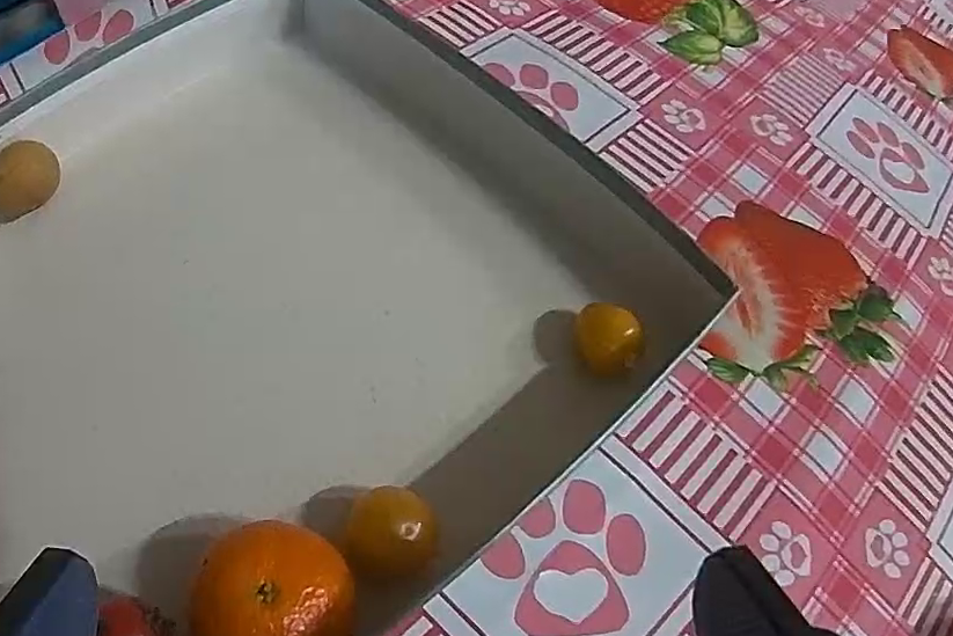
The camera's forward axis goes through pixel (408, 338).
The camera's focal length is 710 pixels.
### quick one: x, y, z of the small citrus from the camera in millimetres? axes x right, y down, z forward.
[60, -4, 195]

